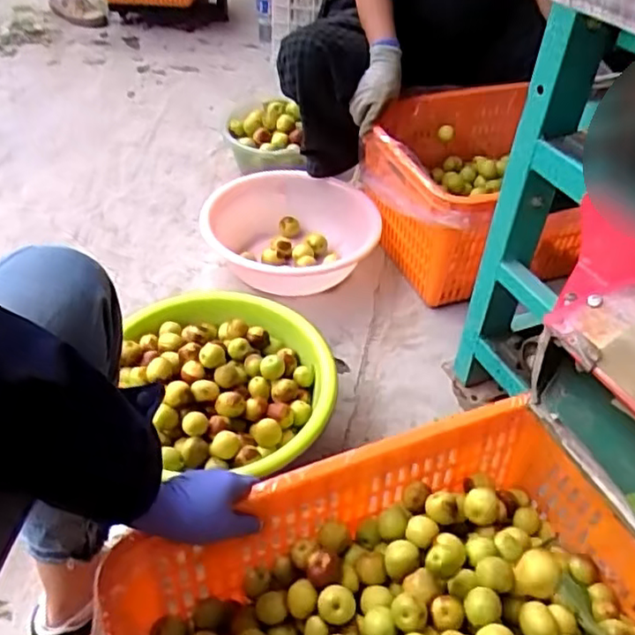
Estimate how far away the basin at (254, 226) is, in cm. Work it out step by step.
Edge pixels: (200, 232), (381, 232)
Actual size: about 37.2 cm
Apparent size = 381 - 200 = 181 px
Focal length: about 650 px
Distance = focal length * actual size / apparent size = 650 * 37.2 / 181 = 133.6 cm
